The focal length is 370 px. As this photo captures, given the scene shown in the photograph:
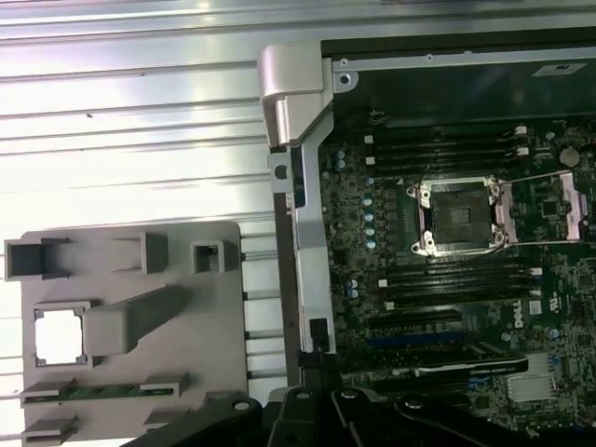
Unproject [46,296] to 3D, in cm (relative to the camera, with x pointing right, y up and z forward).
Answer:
(-25.0, -6.8, 36.1)

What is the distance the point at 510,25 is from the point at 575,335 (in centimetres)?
32.6

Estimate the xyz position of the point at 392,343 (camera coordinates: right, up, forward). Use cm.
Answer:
(9.1, -11.1, 35.3)

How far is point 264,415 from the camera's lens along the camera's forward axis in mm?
111

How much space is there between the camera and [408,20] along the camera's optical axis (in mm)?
385

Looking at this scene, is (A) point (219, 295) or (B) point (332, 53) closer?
(B) point (332, 53)

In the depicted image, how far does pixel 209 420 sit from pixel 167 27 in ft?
1.319

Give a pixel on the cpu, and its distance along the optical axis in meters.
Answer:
[60, 336], 0.346 meters

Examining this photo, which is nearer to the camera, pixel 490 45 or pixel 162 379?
pixel 490 45

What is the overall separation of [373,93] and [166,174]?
0.733ft

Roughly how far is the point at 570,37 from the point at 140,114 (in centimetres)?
36.2

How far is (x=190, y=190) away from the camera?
37.5cm

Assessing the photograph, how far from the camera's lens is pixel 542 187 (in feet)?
1.198

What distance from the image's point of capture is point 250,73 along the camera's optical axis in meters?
0.381

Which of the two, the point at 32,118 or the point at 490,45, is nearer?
the point at 490,45

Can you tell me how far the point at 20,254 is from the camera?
1.099 feet

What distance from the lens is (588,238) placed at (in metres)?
0.363

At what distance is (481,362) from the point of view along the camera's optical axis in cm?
28.7
